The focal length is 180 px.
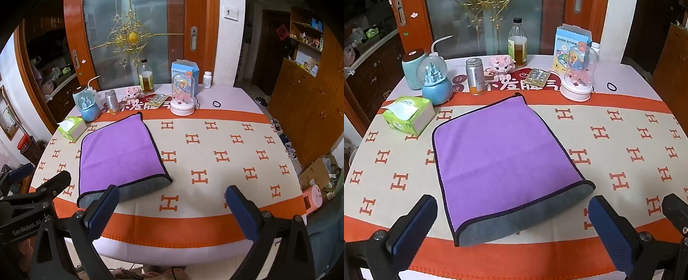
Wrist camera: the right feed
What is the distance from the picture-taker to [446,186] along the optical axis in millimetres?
353

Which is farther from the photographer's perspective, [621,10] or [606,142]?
[621,10]

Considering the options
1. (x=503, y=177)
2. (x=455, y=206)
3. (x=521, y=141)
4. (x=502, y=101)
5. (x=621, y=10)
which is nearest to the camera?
(x=455, y=206)

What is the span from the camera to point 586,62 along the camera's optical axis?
454 mm

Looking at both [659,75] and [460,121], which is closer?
[460,121]

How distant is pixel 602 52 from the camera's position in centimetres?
75.2

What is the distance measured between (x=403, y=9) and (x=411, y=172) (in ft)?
2.440

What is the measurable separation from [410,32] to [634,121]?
997mm

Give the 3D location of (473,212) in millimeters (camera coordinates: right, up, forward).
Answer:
(-82, -139, 321)

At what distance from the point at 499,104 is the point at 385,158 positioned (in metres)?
0.362

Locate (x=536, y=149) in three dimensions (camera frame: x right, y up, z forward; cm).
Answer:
(4.7, -2.3, 41.7)

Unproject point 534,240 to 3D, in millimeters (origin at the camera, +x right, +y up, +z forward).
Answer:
(34, -182, 293)

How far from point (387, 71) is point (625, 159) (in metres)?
1.956

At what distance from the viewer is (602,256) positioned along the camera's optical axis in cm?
26.5

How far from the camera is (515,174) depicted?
0.377 metres

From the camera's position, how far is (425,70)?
0.457 m

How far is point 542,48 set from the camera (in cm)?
80.8

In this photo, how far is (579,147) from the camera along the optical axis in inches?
16.91

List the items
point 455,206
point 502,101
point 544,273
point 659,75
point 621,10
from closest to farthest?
point 544,273, point 455,206, point 502,101, point 621,10, point 659,75

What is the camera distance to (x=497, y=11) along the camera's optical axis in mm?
635

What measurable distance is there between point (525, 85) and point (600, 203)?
0.546 metres

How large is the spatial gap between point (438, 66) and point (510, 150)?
1.092 ft
